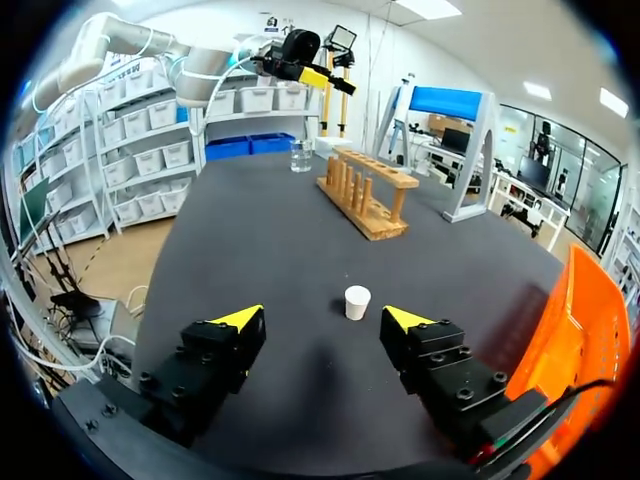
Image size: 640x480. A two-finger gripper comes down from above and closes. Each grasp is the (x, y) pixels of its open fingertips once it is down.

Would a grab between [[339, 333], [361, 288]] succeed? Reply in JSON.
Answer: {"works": true}

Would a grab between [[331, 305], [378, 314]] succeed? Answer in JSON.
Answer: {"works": true}

